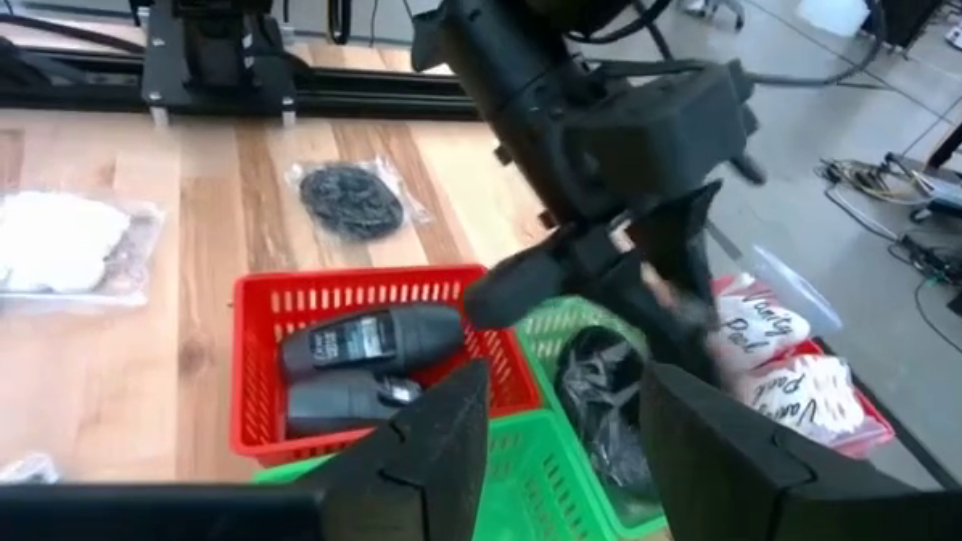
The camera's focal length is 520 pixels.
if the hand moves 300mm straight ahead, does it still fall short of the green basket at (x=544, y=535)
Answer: No.
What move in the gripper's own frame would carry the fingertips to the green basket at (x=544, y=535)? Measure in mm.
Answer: 4mm right, 169mm down, 122mm forward.
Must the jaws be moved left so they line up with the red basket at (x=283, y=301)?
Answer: Yes.
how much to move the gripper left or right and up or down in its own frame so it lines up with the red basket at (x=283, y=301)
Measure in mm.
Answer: 150mm left, 61mm down.
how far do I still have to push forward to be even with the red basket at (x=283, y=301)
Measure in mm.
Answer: 193mm.
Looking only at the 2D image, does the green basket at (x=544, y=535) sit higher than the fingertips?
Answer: No.
